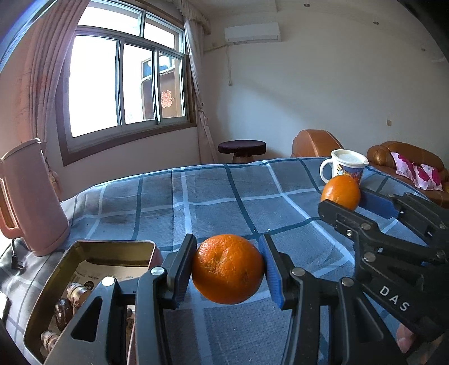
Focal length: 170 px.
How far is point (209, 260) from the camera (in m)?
0.093
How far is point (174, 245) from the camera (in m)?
0.249
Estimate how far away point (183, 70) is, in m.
1.847
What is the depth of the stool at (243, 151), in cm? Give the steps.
Physical size ≈ 58.5 cm
Endpoints: (219, 151), (265, 151)
Apparent size = 265 − 219 = 46 px
Distance = focal length × physical size ÷ apparent size = 170 × 58.5 ÷ 46 = 216.2 cm
